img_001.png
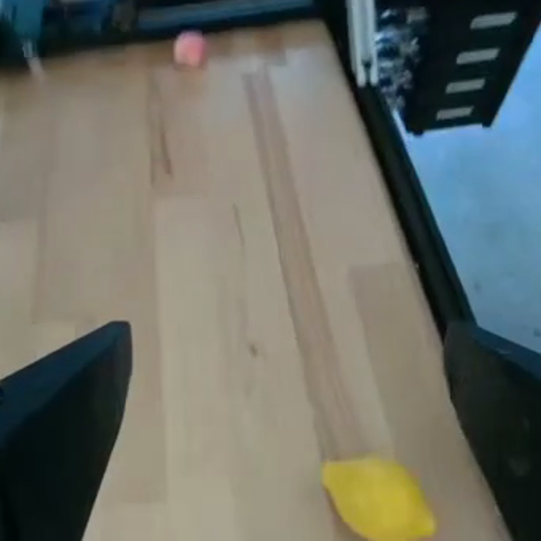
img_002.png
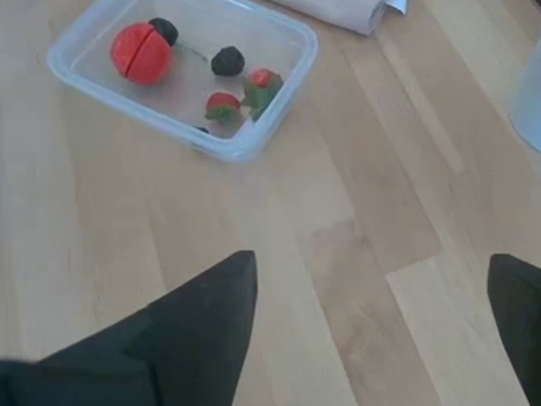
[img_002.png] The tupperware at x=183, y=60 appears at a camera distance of 37.5 centimeters.
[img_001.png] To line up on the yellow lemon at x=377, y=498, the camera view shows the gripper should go down.
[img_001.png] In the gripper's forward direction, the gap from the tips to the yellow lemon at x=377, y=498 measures 11.8 centimeters.
